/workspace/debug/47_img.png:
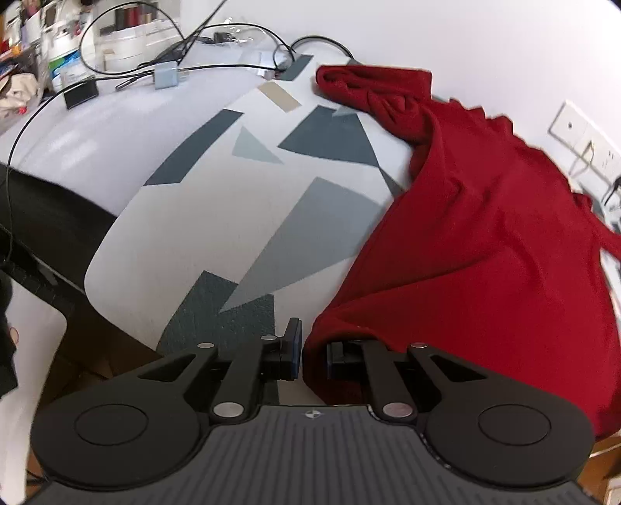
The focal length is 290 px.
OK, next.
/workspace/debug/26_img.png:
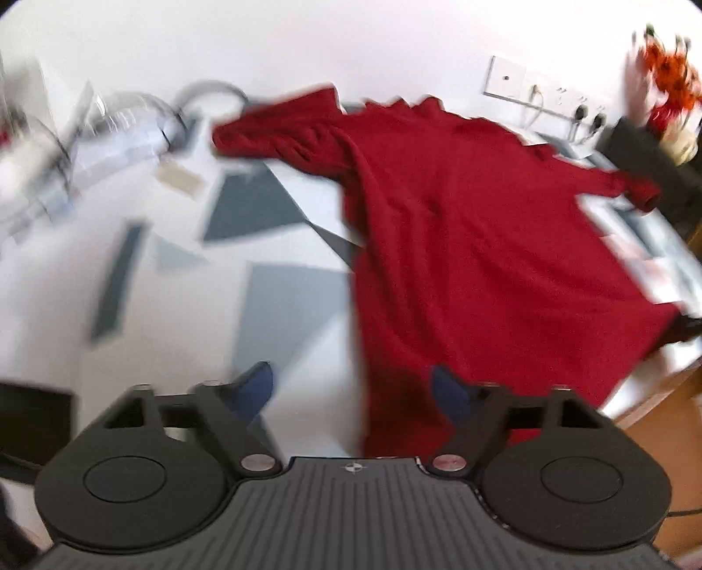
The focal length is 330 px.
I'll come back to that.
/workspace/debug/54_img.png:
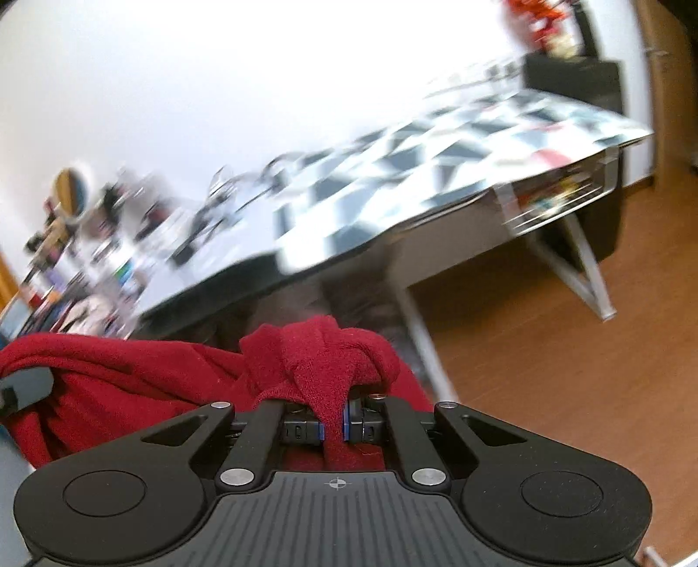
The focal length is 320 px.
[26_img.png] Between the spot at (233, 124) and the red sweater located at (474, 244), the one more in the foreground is the red sweater located at (474, 244).
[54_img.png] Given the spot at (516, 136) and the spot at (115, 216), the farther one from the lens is the spot at (115, 216).
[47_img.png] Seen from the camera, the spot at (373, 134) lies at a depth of 334 millimeters.
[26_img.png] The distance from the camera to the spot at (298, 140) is 378 millimeters.
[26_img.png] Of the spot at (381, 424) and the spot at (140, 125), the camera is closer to the spot at (381, 424).
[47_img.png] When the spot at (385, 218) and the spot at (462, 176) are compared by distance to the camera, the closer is the spot at (385, 218).
